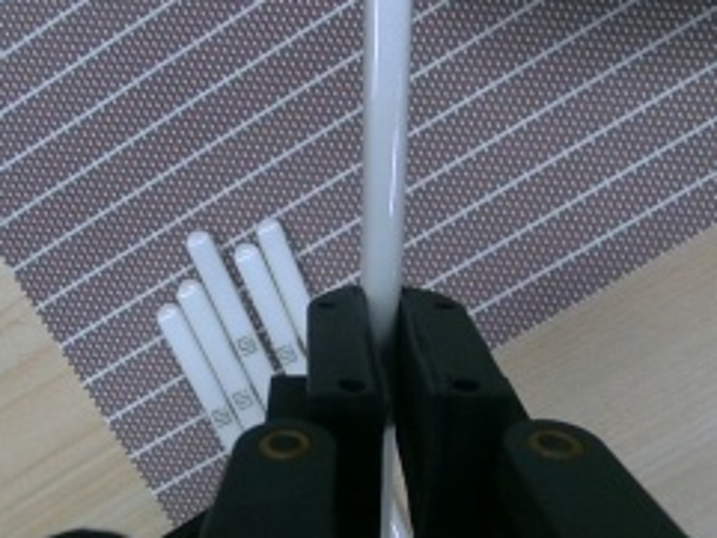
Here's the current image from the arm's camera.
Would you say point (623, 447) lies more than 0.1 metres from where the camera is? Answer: yes
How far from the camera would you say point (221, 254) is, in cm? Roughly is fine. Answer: 18 centimetres
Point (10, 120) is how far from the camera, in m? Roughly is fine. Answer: 0.18 metres
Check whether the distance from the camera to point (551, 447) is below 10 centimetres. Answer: yes
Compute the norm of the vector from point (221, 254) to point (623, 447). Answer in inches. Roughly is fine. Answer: 5 inches
